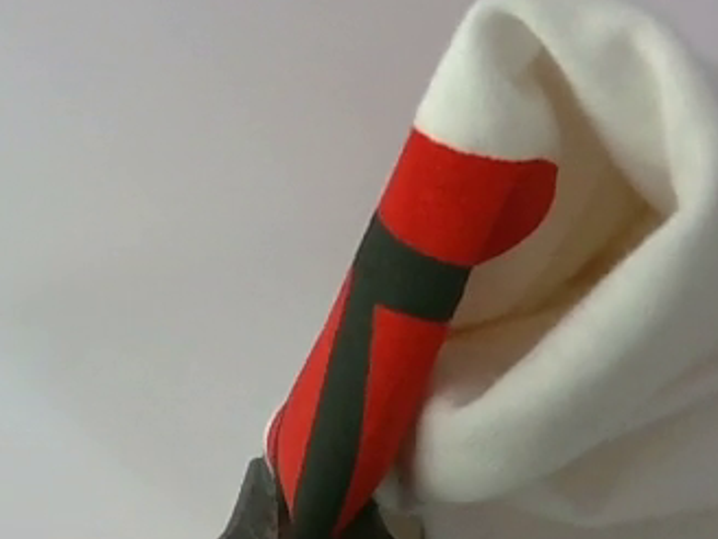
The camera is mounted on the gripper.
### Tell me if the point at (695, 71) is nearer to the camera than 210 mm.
yes

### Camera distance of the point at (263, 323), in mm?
316 mm

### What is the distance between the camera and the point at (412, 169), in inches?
4.1 in

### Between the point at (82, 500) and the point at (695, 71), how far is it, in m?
0.429 m

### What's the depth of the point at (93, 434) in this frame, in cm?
40.4 cm

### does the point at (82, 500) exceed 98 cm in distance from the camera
no

